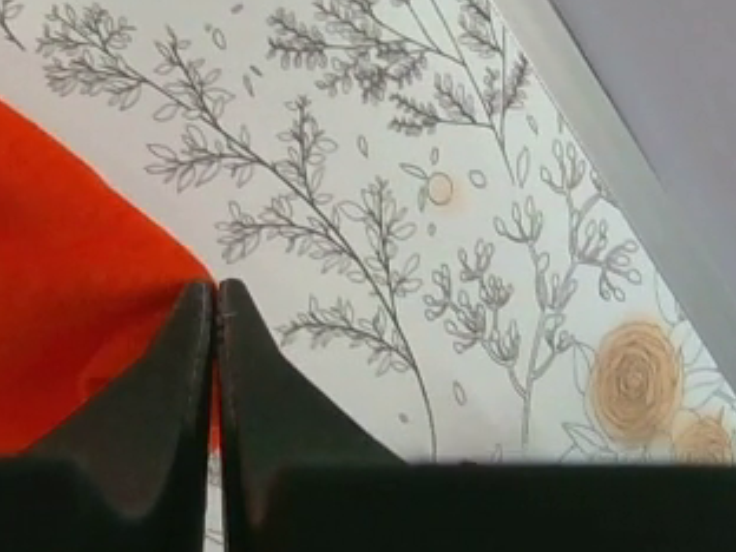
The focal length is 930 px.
The range from the camera to the spot at pixel column 83, row 88 is 0.212 m.
Of the spot at pixel column 366, row 378 and the spot at pixel column 128, row 53, nearest the camera position is the spot at pixel column 128, row 53.
Comparing the spot at pixel column 307, row 418 and the spot at pixel column 524, row 418, the smaller distance from the camera belongs to the spot at pixel column 307, row 418.
The estimated depth of the spot at pixel column 659, row 288 from the camera is 0.316 m.
